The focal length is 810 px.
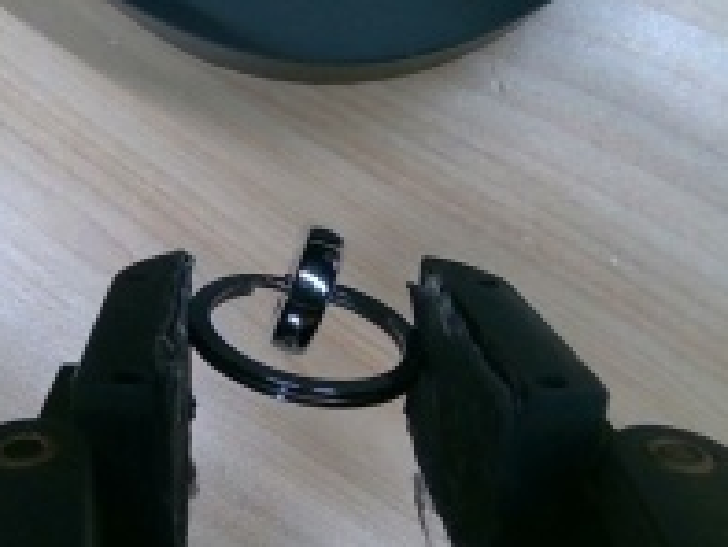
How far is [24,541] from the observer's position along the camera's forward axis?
0.056 metres

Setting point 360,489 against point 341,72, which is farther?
point 360,489

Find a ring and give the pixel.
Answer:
[297,360]

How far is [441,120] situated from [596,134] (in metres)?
0.034

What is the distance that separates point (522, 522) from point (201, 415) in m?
0.123

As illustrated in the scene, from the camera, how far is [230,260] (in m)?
0.186

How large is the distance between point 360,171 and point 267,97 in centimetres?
2.7

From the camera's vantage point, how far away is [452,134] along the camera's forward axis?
0.187 metres

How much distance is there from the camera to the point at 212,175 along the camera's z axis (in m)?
0.184

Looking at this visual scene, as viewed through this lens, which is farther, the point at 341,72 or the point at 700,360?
the point at 700,360

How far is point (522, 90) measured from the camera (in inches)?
7.39

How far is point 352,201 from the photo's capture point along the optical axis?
187mm

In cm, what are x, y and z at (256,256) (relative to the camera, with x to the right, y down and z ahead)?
(-2.5, -0.4, 18.6)

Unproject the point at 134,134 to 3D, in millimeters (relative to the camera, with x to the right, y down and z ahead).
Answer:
(-53, -32, 181)

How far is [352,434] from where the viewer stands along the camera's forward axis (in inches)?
7.53

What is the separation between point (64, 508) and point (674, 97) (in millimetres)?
169

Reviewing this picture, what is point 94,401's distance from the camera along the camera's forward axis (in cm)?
7.0
